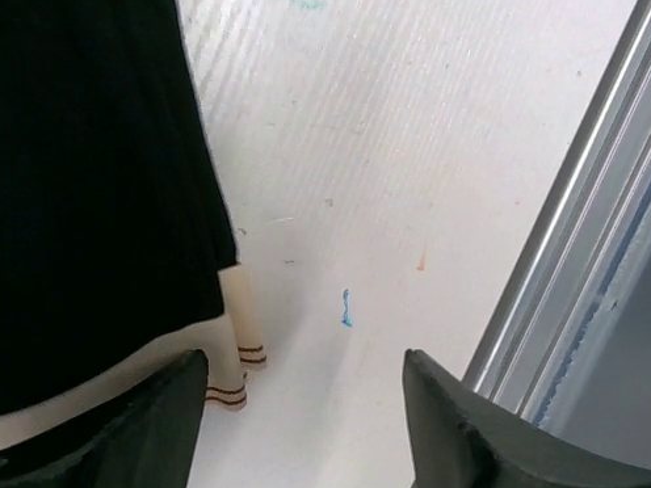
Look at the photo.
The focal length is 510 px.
Given pixel (x=181, y=394) and pixel (x=382, y=120), the farther one from the lens is pixel (x=382, y=120).
Given pixel (x=121, y=459) and pixel (x=269, y=32), the farther one from the lens is pixel (x=269, y=32).
Given pixel (x=370, y=83) and pixel (x=538, y=346), the farther one from the lens is pixel (x=538, y=346).
A string stretched from pixel (x=370, y=83) to pixel (x=269, y=32) would measure 4 centimeters.
Pixel (x=259, y=419) sits 19 centimeters from the camera.
